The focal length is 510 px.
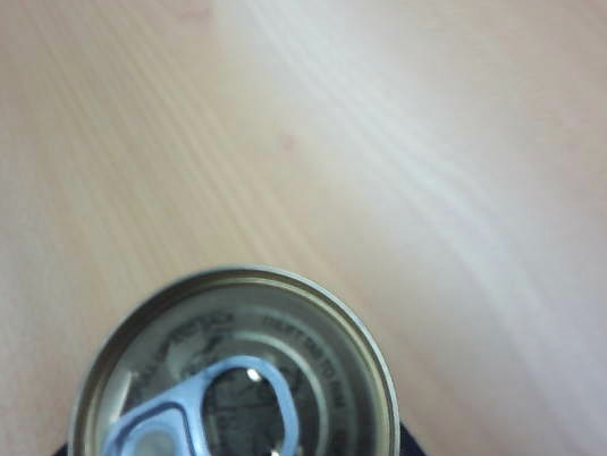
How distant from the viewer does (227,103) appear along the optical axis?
0.233m

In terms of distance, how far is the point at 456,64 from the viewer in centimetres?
23.6

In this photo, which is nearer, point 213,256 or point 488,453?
point 488,453

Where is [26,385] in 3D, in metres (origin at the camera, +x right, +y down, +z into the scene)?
(-0.095, 0.054, 0.176)

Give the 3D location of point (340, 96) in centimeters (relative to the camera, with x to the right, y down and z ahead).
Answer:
(1.7, -5.8, 23.1)

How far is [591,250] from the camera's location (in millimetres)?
187

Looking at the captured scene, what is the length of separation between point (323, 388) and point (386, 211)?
0.374 feet

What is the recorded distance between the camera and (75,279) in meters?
0.195

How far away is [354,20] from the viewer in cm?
25.3

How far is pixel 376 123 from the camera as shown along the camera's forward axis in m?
0.222

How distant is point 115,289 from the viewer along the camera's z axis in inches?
7.54

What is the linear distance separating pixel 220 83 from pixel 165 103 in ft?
0.089

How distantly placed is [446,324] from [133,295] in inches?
4.44

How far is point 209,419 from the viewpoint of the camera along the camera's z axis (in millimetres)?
91

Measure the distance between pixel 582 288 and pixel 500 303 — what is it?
2.9 cm

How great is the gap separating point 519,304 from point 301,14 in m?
0.172

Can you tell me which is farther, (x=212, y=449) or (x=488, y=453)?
(x=488, y=453)

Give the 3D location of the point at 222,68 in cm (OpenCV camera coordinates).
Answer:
(-3.8, -7.5, 24.4)

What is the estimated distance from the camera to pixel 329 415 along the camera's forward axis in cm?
9.4

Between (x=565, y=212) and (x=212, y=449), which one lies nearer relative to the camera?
(x=212, y=449)

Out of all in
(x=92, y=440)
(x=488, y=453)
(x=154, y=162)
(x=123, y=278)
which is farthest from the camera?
(x=154, y=162)

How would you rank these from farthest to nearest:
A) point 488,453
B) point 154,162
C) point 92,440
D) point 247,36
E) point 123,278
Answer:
point 247,36, point 154,162, point 123,278, point 488,453, point 92,440

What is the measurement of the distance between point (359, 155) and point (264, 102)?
0.051 m
